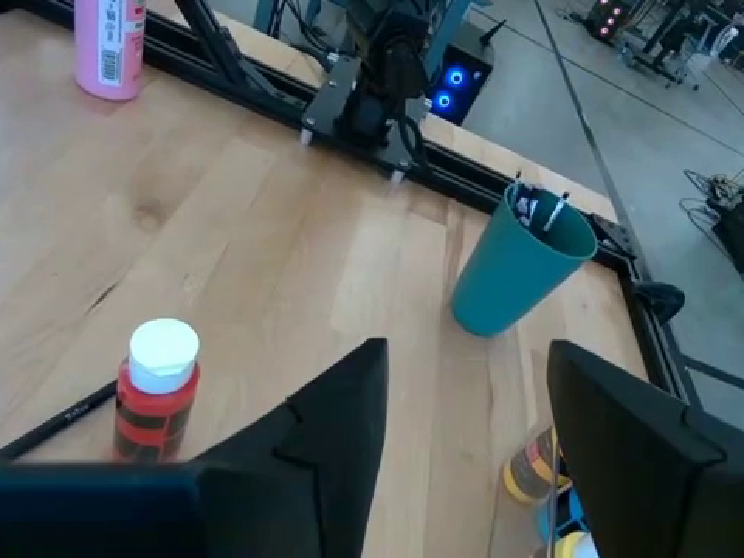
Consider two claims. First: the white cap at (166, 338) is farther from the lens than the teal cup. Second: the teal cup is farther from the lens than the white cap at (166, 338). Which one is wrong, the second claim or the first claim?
the first claim
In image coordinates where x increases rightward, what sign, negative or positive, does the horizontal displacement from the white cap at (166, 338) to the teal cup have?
positive
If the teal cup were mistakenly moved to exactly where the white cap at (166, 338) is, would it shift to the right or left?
left
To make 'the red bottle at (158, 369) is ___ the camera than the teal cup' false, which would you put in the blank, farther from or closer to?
farther from
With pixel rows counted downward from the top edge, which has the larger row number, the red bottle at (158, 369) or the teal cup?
the red bottle
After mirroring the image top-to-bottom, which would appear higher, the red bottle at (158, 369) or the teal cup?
the red bottle
